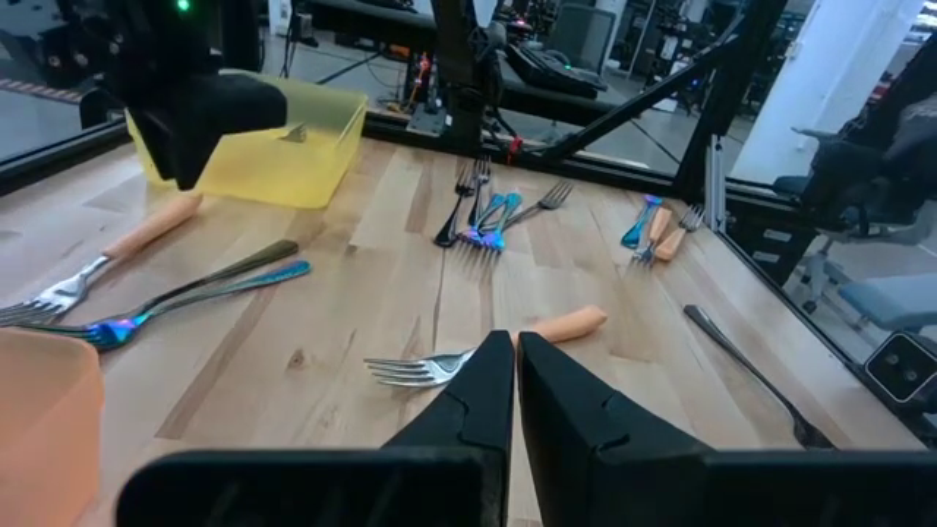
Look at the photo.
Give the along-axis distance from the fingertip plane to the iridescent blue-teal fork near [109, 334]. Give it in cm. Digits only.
14.7
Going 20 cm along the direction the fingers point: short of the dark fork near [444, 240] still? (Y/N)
Y
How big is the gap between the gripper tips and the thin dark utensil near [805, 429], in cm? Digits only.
32.9
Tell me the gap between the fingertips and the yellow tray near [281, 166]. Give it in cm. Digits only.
39.8
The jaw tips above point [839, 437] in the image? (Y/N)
Y
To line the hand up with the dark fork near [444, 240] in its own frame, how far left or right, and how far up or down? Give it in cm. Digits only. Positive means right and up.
(-3.9, -7.9)
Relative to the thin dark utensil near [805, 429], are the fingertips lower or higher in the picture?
higher
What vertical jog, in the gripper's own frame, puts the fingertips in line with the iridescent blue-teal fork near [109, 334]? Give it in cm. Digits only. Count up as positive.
-7.5
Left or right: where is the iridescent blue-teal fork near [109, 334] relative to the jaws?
left
